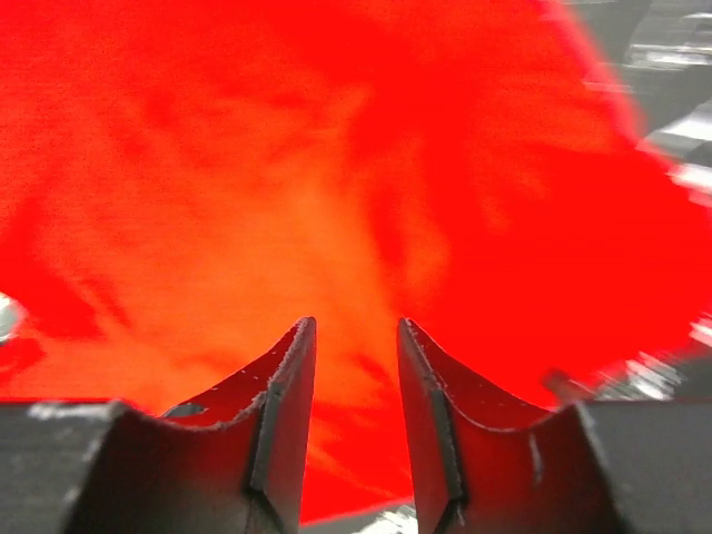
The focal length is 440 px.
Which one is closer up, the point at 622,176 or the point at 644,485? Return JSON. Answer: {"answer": "point at 644,485"}
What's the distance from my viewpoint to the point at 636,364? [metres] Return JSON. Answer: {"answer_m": 0.27}
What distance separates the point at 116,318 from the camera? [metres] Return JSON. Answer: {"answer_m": 0.26}
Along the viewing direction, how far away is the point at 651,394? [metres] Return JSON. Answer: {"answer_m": 0.28}
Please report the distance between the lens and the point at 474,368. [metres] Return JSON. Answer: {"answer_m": 0.27}
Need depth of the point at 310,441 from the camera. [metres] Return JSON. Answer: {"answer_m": 0.28}
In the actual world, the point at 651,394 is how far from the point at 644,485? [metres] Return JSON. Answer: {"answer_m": 0.30}
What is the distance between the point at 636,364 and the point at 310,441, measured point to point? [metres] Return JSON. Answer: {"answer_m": 0.21}
